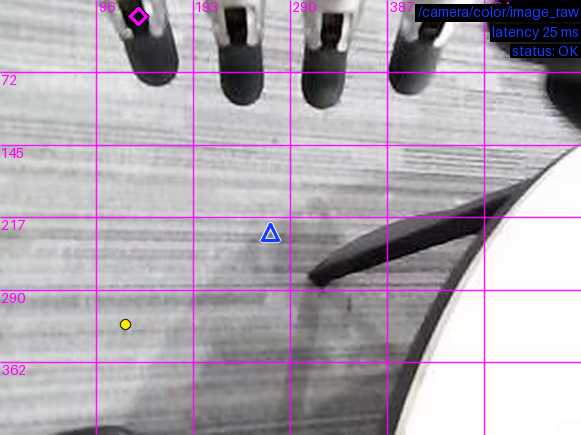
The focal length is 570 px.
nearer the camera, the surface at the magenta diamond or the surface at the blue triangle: The surface at the magenta diamond
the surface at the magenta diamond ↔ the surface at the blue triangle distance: 47.0 centimetres
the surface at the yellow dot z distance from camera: 54.1 centimetres
